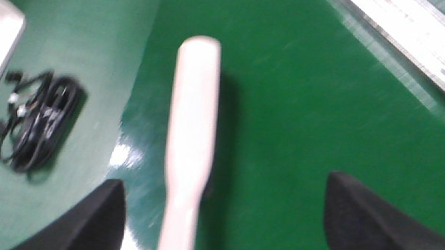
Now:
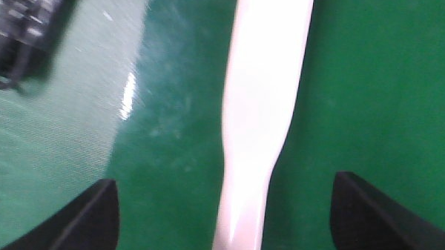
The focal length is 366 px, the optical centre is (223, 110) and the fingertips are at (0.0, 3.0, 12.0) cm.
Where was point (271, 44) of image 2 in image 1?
[194, 117]
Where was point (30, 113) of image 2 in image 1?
[36, 194]
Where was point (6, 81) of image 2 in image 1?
[25, 167]
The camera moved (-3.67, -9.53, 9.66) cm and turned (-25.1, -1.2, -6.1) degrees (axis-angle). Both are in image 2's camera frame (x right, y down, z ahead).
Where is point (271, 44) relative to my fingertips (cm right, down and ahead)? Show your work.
Same point in image 1: (194, 117)
Lens distortion: small
Without the rotation = (194, 117) rotated by (25.1, 1.2, 6.1) degrees = (208, -56)
Disparity in y = -56 - 44 = -100 px
Pixels from centre = -56 - 110 = -166 px
Depth = (focal length * move down - pixels from centre * move ahead) / disparity = (366 * (-9.53) - (-166) * 9.66) / (-100) = (-3487.98 - (-1603.56)) / (-100) = -1884.42 / (-100) = 18.8 cm
Right of the camera = (x - centre x) * depth / focal length = (271 - 223) * 18.8 / 366 = 2.5 cm
Down from the camera = (y - centre y) * depth / focal length = (44 - 110) * 18.8 / 366 = -3.4 cm
From the fingertips = (right, down, depth) - fingertips = (2.5, -3.4, 18.8) - (0.0, 3.0, 12.0) = (2.5, -6.4, 6.8) cm
Between the fingers? no
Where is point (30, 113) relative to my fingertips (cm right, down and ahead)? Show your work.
Same point in image 1: (36, 194)
Lens distortion: small
Without the rotation = (36, 194) rotated by (25.1, 1.2, 6.1) degrees = (45, 11)
Disparity in y = 11 - 113 = -102 px
Pixels from centre = 11 - 110 = -99 px
Depth = (focal length * move down - pixels from centre * move ahead) / disparity = (366 * (-9.53) - (-99) * 9.66) / (-102) = (-3487.98 - (-956.34)) / (-102) = -2531.64 / (-102) = 24.8 cm
Right of the camera ~ -12.9 cm
Down from the camera ~ 0.1 cm
From the fingertips = (right, down, depth) - fingertips = (-12.9, 0.1, 24.8) - (0.0, 3.0, 12.0) = (-12.9, -2.9, 12.8) cm
Between the fingers? no
